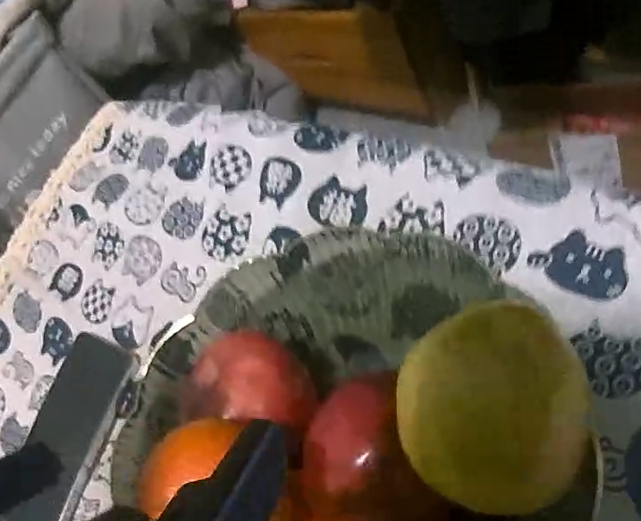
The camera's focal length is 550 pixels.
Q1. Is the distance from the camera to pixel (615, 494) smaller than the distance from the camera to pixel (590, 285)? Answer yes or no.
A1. Yes.

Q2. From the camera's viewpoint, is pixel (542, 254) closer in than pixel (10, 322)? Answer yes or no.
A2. Yes.

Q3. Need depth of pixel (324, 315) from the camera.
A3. Depth: 12.3 inches.

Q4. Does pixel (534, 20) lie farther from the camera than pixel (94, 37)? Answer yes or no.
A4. No.

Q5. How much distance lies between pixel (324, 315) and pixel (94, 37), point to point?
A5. The distance is about 23.7 inches.

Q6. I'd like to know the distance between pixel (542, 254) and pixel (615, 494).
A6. They're about 4.6 inches apart.

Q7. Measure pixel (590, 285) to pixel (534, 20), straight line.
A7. That's roughly 11.6 inches.

